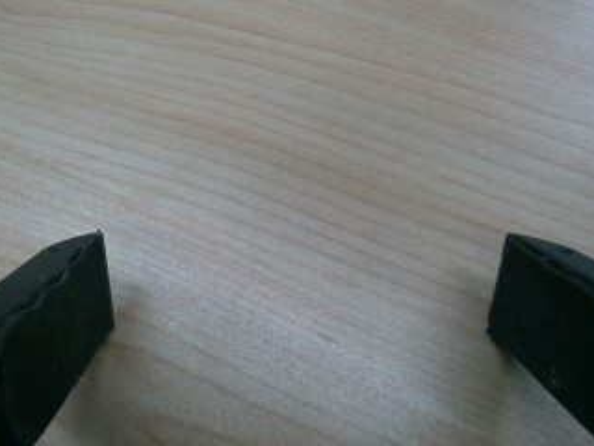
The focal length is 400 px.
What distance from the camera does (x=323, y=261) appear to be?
4.07 inches

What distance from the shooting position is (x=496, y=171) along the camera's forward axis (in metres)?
0.120

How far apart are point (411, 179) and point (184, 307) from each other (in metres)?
0.071

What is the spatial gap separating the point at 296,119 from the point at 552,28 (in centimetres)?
10.2

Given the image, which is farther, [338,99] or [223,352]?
[338,99]

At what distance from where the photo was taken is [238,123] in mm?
121

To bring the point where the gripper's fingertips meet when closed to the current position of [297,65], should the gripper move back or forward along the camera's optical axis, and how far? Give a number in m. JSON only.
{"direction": "forward", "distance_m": 0.021}

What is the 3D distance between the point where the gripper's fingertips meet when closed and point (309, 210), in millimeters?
13

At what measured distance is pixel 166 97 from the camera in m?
0.124

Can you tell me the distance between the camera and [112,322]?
0.298 ft

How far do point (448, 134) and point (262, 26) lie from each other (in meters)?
0.074

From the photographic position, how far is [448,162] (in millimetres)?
120

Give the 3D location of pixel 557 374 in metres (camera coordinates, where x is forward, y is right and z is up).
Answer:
(0.073, 0.045, -0.026)

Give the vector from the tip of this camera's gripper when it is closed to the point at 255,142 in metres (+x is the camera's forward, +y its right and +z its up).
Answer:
(0.006, -0.012, 0.032)

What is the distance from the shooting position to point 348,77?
0.133m

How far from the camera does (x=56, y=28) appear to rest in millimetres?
136

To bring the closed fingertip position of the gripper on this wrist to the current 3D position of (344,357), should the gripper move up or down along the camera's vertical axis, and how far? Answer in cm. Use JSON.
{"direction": "down", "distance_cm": 2.2}

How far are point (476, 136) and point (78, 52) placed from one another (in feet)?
0.433

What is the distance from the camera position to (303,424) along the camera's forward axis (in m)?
0.086

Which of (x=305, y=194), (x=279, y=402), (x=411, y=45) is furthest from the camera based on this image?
(x=411, y=45)

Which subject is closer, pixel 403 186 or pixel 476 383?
pixel 476 383

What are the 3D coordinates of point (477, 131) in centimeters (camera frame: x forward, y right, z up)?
(12.6, 5.4, 2.8)

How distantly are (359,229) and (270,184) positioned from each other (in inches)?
1.07

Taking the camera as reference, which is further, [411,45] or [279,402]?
[411,45]

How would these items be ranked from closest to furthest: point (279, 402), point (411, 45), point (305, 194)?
1. point (279, 402)
2. point (305, 194)
3. point (411, 45)

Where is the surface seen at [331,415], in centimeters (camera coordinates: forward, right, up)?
(8.7, 0.7, -4.1)
